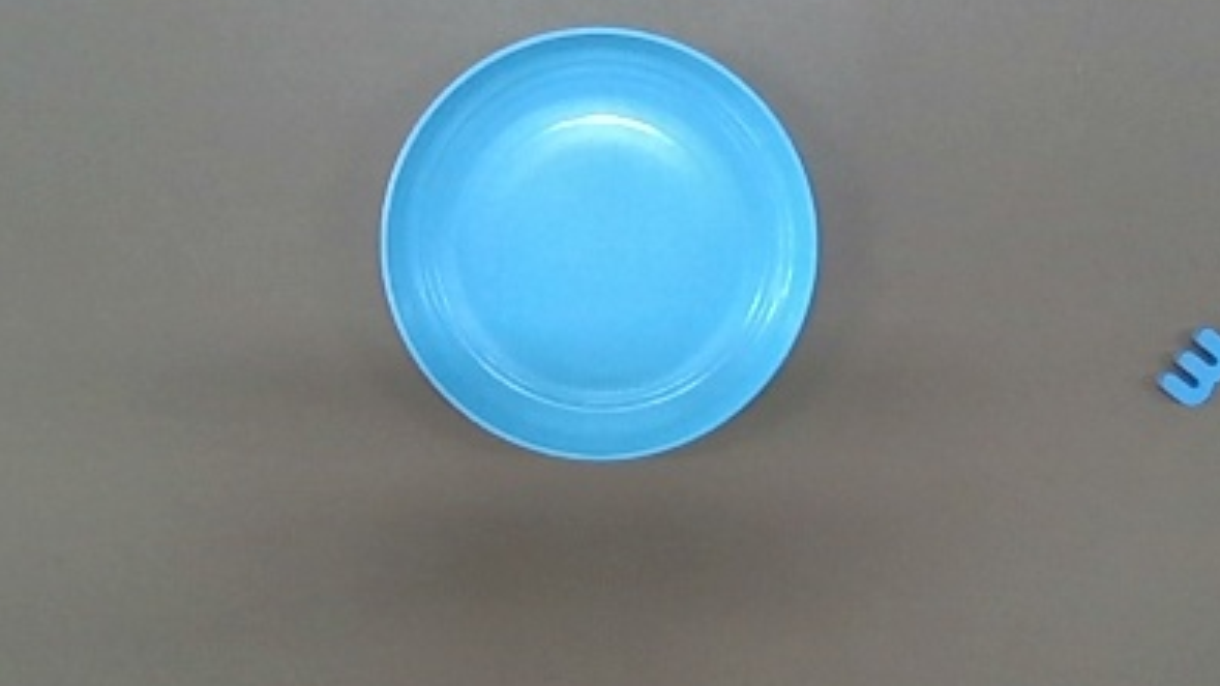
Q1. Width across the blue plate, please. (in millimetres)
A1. Probably around 198 mm.

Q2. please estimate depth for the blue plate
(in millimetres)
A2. About 564 mm.

